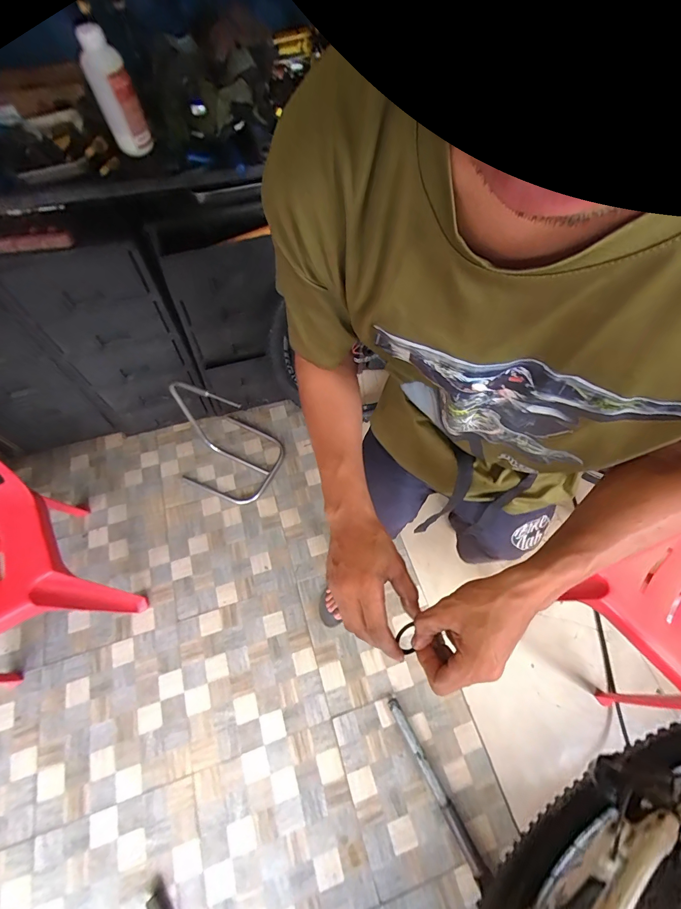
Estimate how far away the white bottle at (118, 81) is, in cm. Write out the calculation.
Endpoints: (83, 22), (143, 156)
Physical size ≈ 29.0 cm
Apparent size = sqrt((143 - 83)^2 + (156 - 22)^2) = 147 px
Focal length ≈ 370 px
Depth = focal length * physical size / apparent size = 370 * 29.0 / 147 = 73.0 cm
